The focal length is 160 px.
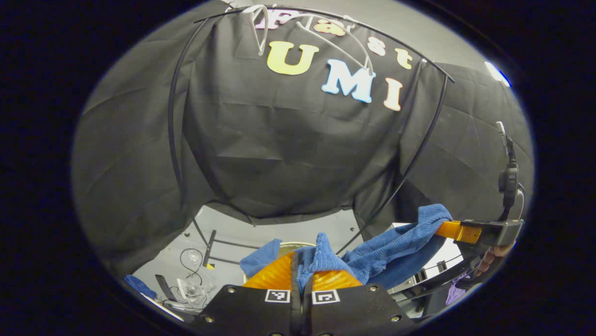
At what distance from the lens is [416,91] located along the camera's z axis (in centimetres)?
79.2

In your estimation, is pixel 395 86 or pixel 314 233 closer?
pixel 395 86

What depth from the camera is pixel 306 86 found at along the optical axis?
2.706 feet

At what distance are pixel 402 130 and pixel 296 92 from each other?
2.897ft

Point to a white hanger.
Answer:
[319,32]

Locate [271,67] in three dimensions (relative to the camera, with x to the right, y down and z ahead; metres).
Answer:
(-0.162, -0.708, 0.767)

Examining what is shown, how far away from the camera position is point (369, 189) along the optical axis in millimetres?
1364

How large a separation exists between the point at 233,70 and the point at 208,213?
53.00 inches

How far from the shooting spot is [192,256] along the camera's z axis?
32.64 inches

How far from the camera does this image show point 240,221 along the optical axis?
4.134ft

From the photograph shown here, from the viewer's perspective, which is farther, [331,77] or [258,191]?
[258,191]

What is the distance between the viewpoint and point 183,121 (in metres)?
0.800

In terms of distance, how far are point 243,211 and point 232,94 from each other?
1090 mm

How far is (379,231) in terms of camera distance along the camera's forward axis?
118.0cm

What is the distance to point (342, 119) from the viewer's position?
3.064ft

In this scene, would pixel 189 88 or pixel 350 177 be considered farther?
pixel 350 177

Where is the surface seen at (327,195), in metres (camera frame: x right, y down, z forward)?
(0.255, 0.265, 1.309)

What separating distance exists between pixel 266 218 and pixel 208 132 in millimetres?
973
